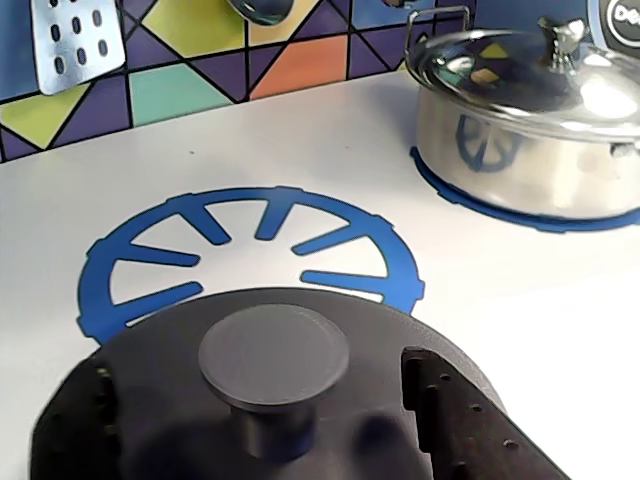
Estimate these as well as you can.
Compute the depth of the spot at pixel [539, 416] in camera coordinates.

15.3 cm

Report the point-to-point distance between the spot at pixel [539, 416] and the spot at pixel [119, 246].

14.1 cm

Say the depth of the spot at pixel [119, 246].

21.4 cm

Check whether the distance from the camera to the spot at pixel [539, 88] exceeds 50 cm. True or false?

False

